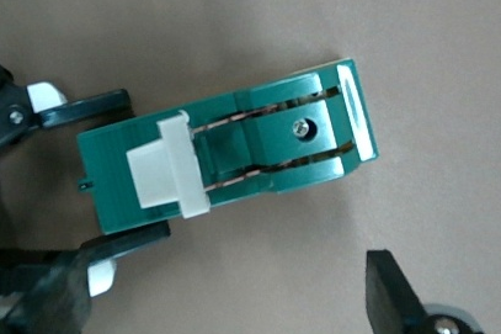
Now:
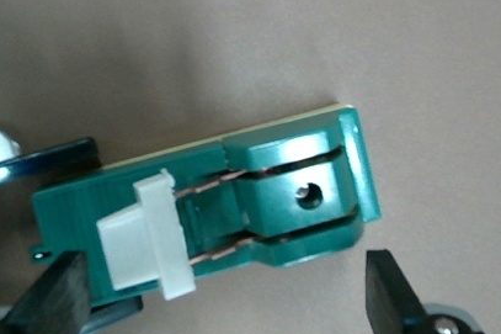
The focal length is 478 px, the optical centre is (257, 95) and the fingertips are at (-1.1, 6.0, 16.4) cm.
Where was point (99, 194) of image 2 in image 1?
[130, 133]
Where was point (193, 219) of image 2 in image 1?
[208, 153]
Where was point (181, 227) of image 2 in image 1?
[196, 157]
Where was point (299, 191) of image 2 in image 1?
[296, 126]
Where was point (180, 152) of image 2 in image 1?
[199, 101]
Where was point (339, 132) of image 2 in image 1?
[334, 77]
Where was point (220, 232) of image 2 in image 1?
[232, 166]
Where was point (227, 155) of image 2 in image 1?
[235, 99]
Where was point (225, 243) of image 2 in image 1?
[236, 175]
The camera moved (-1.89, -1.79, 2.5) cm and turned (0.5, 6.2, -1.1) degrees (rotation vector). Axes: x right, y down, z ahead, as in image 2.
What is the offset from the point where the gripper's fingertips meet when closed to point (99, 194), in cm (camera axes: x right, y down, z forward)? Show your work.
In image 1: (130, 133)
Lens distortion: small
With the camera's turn undone = (130, 133) rotated by (-0.5, -6.2, 1.1) degrees = (72, 136)
Parallax in y = 136 − 194 = -58 px
Pixels from centre = 136 − 95 = 41 px
Depth = (focal length × move down − pixels from centre × move ahead) / parallax = (478 × (-1.79) − 41 × 2.5) / (-58) = (-855.62 − 102.5) / (-58) = -958.12 / (-58) = 16.5 cm
Right of the camera = (x − centre x) × depth / focal length = (99 − 257) × 16.5 / 478 = -5.5 cm
Down from the camera = (y − centre y) × depth / focal length = (194 − 95) × 16.5 / 478 = 3.4 cm
From the fingertips = (right, down, depth) − fingertips = (-5.5, 3.4, 16.5) − (-1.1, 6.0, 16.4) = (-4.4, -2.6, 0.1) cm
Between the fingers? no
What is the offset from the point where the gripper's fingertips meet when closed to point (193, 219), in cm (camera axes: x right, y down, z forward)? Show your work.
In image 1: (208, 153)
Lens distortion: small
With the camera's turn undone = (208, 153) rotated by (-0.5, -6.2, 1.1) degrees = (154, 157)
Parallax in y = 157 − 219 = -62 px
Pixels from centre = 157 − 95 = 62 px
Depth = (focal length × move down − pixels from centre × move ahead) / parallax = (478 × (-1.79) − 62 × 2.5) / (-62) = (-855.62 − 155) / (-62) = -1010.62 / (-62) = 16.3 cm
Right of the camera = (x − centre x) × depth / focal length = (193 − 257) × 16.3 / 478 = -2.2 cm
Down from the camera = (y − centre y) × depth / focal length = (219 − 95) × 16.3 / 478 = 4.2 cm
From the fingertips = (right, down, depth) − fingertips = (-2.2, 4.2, 16.3) − (-1.1, 6.0, 16.4) = (-1.1, -1.8, -0.1) cm
Between the fingers? maybe
